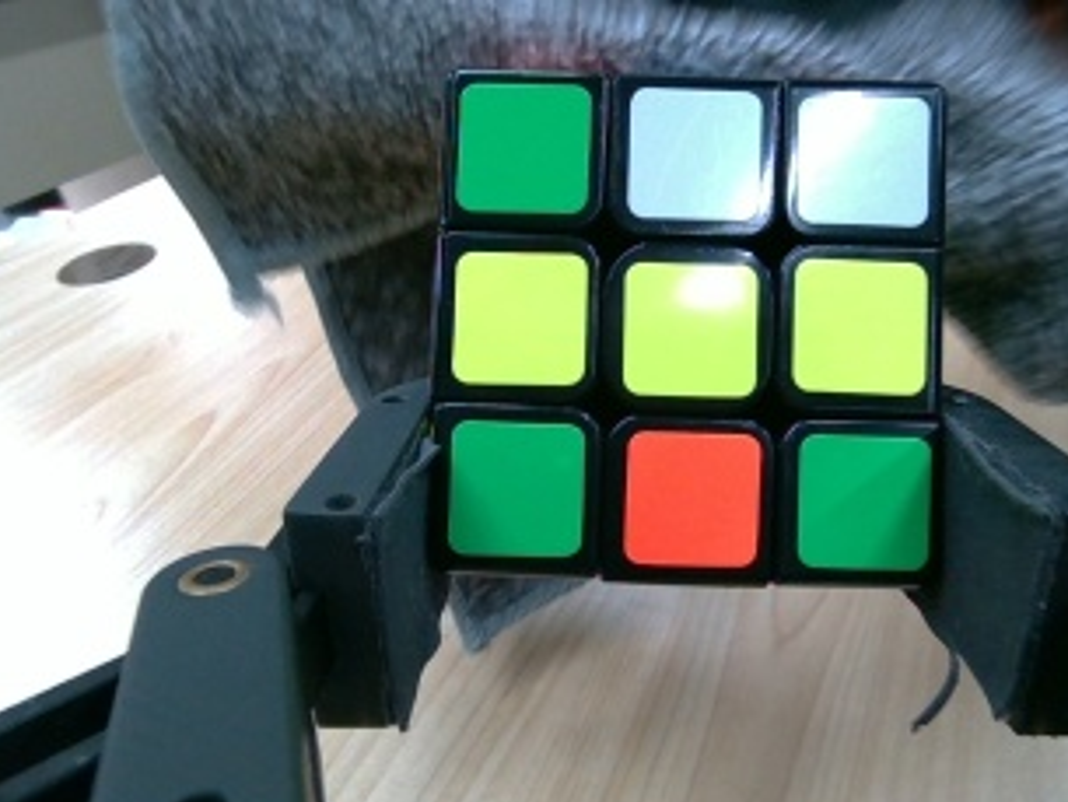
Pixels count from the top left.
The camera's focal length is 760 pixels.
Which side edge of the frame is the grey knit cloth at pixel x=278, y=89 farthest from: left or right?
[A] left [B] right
[B] right
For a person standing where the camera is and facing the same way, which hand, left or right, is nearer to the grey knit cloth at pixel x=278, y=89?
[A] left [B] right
[A] left
